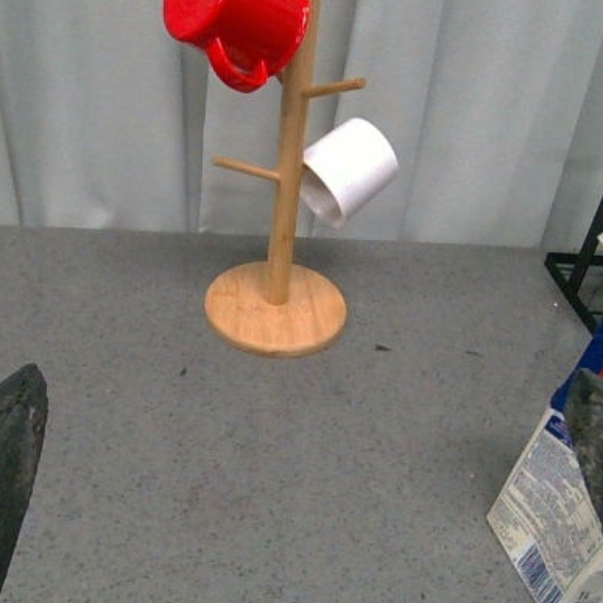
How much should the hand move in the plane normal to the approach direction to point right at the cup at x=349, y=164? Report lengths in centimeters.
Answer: Move the gripper 7.5 cm to the right and 10.5 cm down.
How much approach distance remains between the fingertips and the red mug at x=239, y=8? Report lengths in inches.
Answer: 12.8 in or so.
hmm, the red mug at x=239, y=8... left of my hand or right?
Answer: That's left.
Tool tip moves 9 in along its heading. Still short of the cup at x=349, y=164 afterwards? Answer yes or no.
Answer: yes
